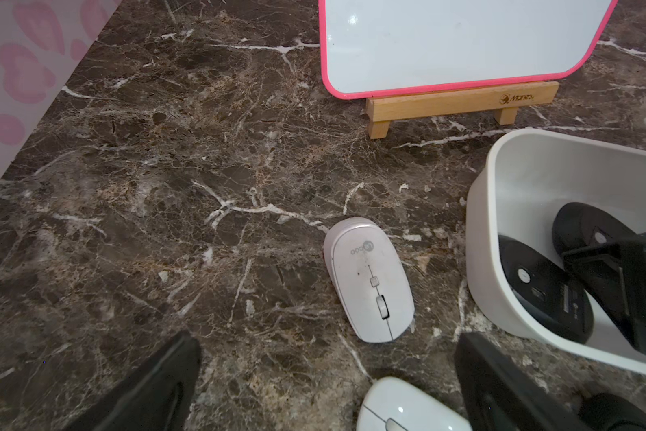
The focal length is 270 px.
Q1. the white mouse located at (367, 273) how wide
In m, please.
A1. 0.056 m

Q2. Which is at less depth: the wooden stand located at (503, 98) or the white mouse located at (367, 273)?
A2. the white mouse

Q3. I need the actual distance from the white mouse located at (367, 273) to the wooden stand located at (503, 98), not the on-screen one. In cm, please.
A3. 20.8 cm

